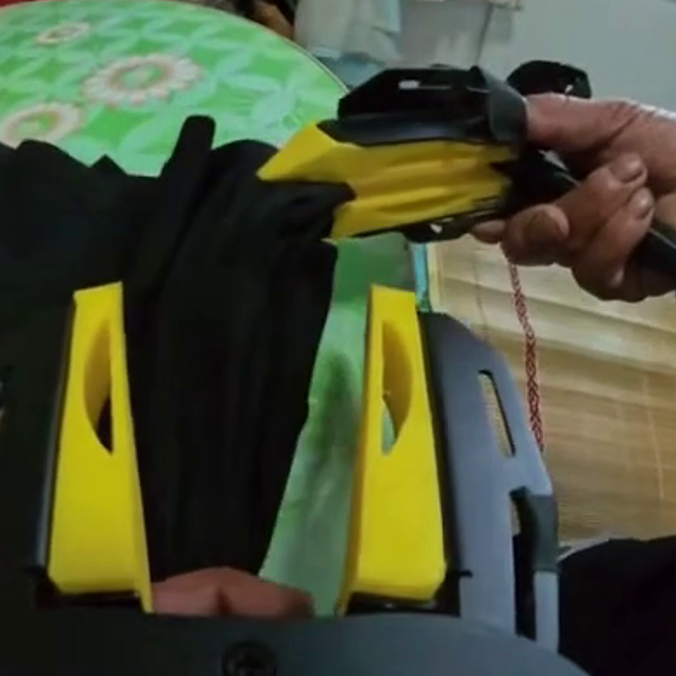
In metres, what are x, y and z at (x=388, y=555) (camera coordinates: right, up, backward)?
(0.008, -0.032, -0.069)

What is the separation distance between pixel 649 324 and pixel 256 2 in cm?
154.7

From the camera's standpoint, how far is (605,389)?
2.224 feet

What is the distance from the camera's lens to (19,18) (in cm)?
55.8

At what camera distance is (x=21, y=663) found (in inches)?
1.64

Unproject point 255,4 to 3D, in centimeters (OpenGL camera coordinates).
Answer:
(-24.2, 116.7, -143.3)

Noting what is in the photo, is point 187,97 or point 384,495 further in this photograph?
point 187,97

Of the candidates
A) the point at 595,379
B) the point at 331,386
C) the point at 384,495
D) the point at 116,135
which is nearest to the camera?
the point at 384,495

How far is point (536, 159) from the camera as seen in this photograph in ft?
0.65

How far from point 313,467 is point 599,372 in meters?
0.62

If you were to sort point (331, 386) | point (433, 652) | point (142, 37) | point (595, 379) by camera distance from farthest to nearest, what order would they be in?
point (595, 379)
point (142, 37)
point (331, 386)
point (433, 652)

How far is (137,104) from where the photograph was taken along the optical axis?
38.8cm

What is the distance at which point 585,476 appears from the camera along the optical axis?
23.66 inches

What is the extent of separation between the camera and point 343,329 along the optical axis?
0.26 m

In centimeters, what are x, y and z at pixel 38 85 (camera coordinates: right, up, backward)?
(-31.4, 27.4, -40.8)

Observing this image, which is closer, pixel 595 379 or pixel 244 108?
pixel 244 108

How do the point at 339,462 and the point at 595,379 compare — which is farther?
the point at 595,379

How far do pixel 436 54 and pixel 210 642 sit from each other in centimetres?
214.8

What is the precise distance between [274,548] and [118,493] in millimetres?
142

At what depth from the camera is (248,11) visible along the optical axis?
1437 millimetres

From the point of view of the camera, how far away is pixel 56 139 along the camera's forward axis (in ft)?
1.13

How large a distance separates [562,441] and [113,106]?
666 mm

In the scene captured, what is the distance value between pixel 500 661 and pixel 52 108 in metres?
0.51
